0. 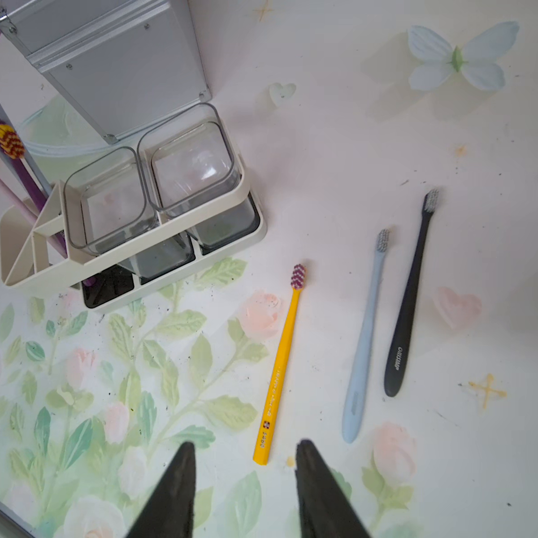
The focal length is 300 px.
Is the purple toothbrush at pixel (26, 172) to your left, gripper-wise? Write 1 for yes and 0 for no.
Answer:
1
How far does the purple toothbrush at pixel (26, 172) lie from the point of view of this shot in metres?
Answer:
The camera is separated from the purple toothbrush at pixel (26, 172) by 0.251 metres.
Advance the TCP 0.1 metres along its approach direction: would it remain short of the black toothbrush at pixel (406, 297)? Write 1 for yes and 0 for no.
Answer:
1
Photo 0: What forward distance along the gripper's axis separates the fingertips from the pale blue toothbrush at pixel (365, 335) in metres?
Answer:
The forward offset of the pale blue toothbrush at pixel (365, 335) from the gripper's fingertips along the gripper's pointing direction is 0.168 metres.
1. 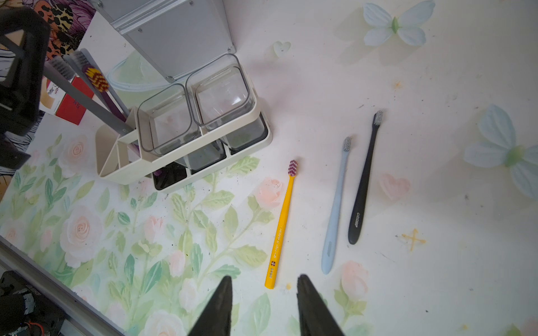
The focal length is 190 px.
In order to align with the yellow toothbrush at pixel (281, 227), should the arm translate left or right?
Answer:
To line up with the yellow toothbrush at pixel (281, 227), the gripper must shift right.
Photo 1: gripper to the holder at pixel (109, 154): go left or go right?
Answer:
With respect to the fingers, the holder at pixel (109, 154) is located on the left.
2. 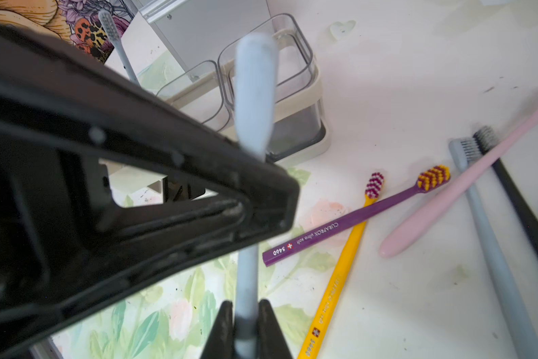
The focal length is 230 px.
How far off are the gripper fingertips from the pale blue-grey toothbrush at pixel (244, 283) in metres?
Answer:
Distance from the fingertips to the pale blue-grey toothbrush at pixel (244, 283): 0.020 metres.
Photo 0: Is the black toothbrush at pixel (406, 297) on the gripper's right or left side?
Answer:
Relative to my fingers, the black toothbrush at pixel (406, 297) is on my right.
